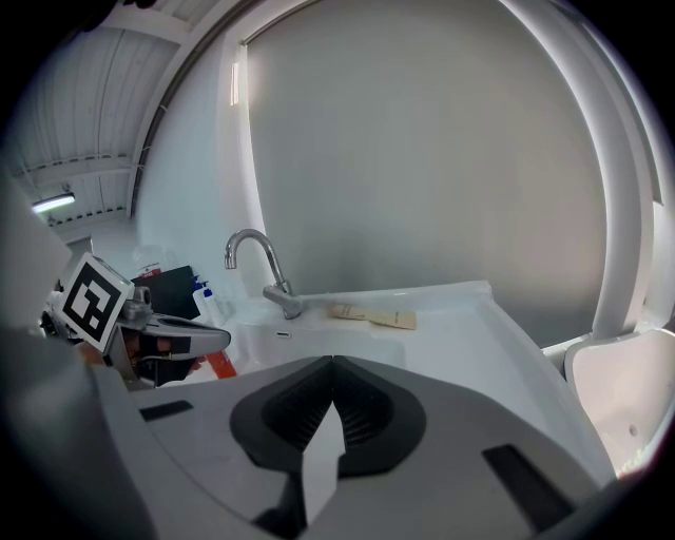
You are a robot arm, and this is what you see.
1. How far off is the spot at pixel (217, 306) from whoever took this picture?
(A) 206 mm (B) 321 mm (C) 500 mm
(C) 500 mm
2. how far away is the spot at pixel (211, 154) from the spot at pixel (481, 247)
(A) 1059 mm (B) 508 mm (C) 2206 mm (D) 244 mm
(A) 1059 mm
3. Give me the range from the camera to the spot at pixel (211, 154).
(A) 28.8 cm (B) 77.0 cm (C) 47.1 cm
(C) 47.1 cm
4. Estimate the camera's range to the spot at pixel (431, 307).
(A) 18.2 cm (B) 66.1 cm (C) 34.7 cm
(C) 34.7 cm
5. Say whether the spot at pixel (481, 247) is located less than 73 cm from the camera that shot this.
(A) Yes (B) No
(A) Yes
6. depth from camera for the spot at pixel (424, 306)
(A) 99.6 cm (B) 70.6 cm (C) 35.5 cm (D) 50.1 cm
(C) 35.5 cm
